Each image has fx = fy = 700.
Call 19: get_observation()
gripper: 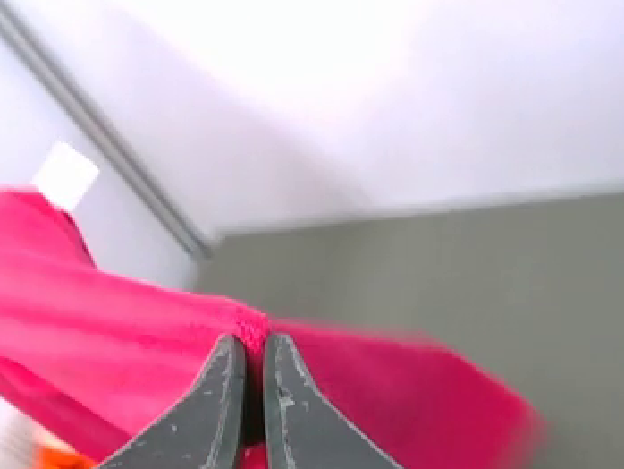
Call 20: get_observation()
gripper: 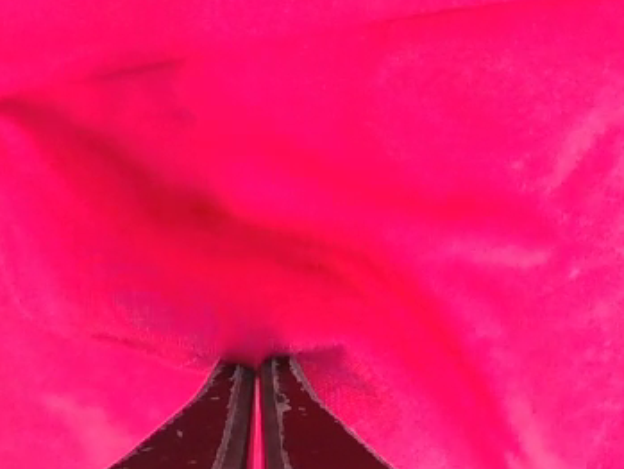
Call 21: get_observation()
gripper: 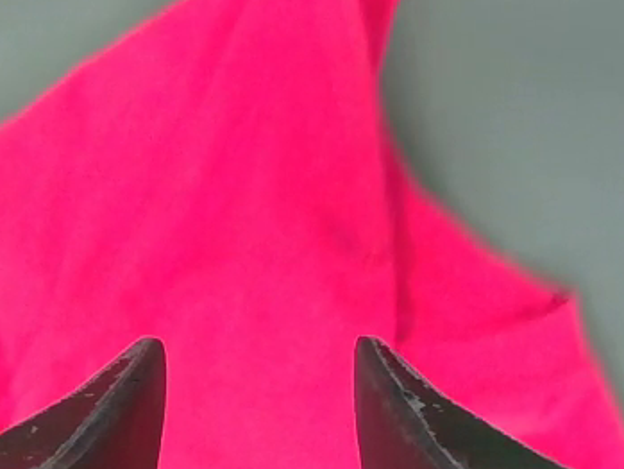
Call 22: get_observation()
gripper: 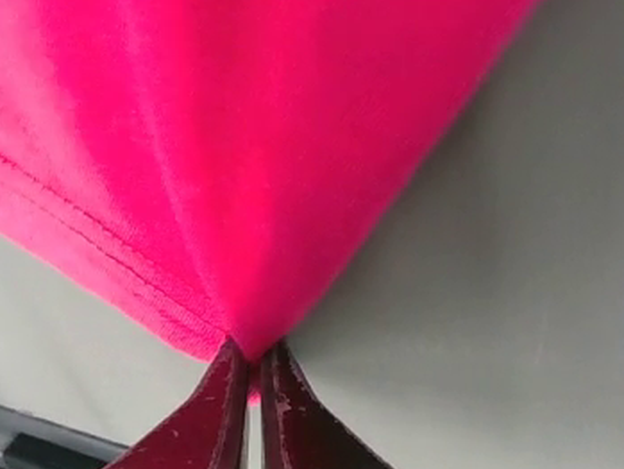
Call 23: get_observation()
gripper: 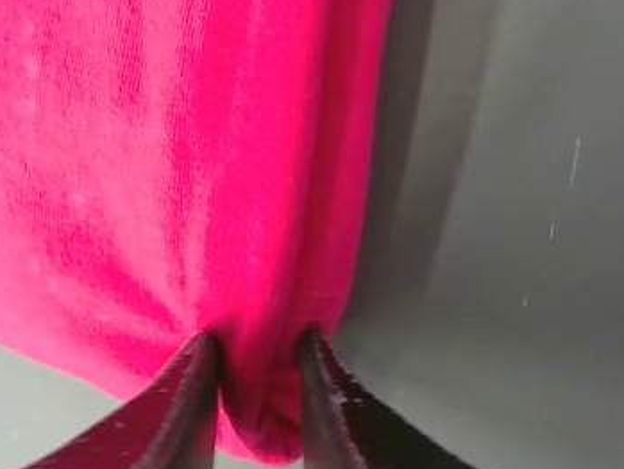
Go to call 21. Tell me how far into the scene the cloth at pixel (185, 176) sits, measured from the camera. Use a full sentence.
The camera's distance to the cloth at pixel (185, 176) comes out to 0.247 meters.
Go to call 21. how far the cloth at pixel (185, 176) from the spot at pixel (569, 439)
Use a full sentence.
From the cloth at pixel (185, 176) to the spot at pixel (569, 439) it is 0.156 meters.
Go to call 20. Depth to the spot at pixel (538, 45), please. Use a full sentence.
The spot at pixel (538, 45) lies at roughly 0.148 meters from the camera.
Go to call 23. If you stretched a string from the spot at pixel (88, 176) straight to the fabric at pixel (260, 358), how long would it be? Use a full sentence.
distance from the spot at pixel (88, 176) to the fabric at pixel (260, 358) is roughly 0.053 meters
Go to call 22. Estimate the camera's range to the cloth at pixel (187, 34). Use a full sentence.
Seen from the camera, the cloth at pixel (187, 34) lies at a depth of 0.098 meters.
